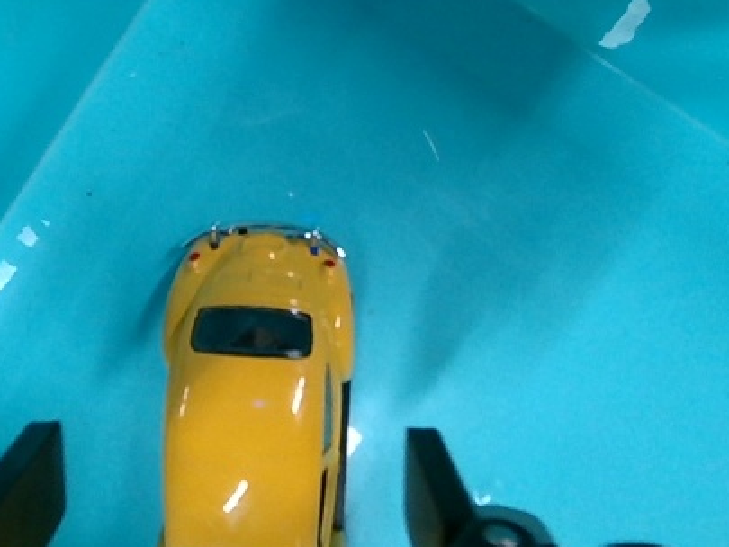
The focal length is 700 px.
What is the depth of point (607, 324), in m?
0.18
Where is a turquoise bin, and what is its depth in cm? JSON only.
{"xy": [506, 26], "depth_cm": 17.6}
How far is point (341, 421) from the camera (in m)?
0.16
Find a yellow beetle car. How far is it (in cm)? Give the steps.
Pixel: (258, 321)
Endpoints: (165, 424), (345, 431)
Size in pixels = sqrt((345 - 165)^2 + (431 - 424)^2) = 180 px
Actual size ≈ 4.1 cm
Distance = focal length * actual size / size in pixels = 700 * 4.1 / 180 = 15.9 cm
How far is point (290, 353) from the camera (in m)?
0.15
